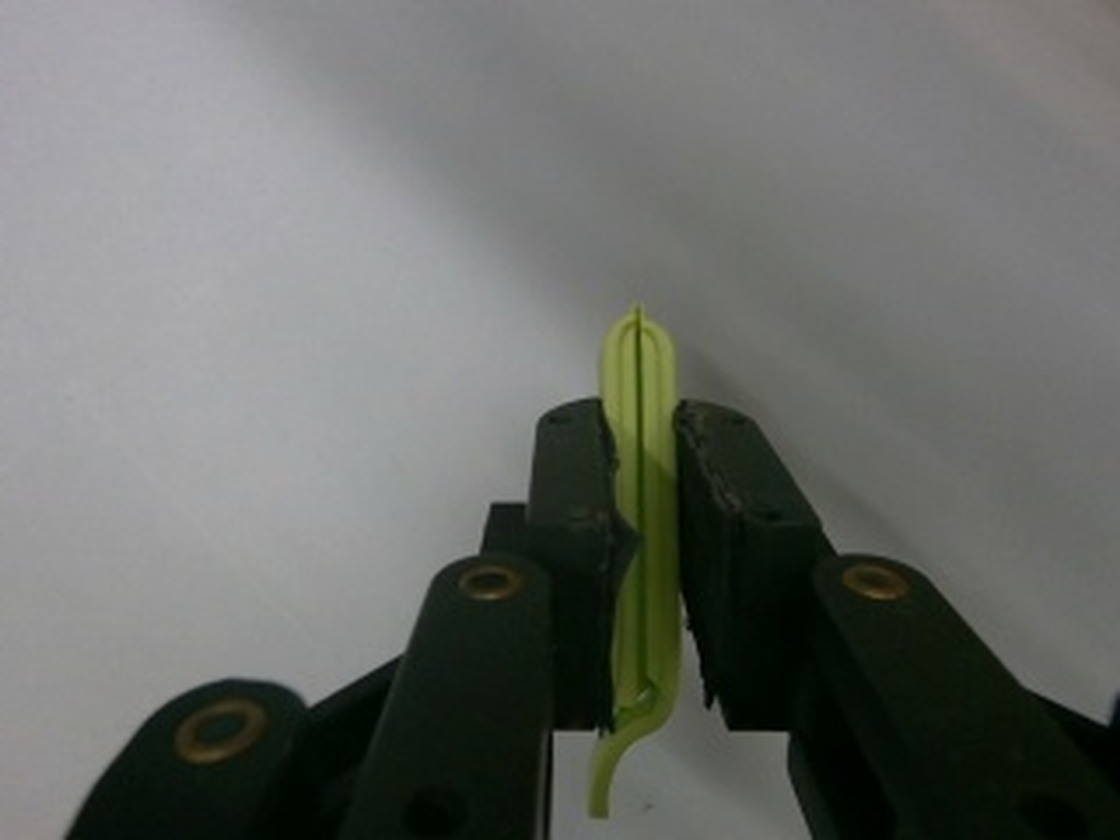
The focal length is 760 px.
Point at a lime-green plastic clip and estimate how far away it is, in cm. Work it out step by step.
Position in the image: (635, 386)
Endpoints: (634, 741), (647, 325)
Size in the image = sqrt((647 - 634)^2 + (741 - 325)^2) = 416 px
Actual size ≈ 4.7 cm
Distance = focal length * actual size / size in the image = 760 * 4.7 / 416 = 8.6 cm
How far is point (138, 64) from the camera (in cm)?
15.2
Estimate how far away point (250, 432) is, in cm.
13.8
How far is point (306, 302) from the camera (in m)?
0.143
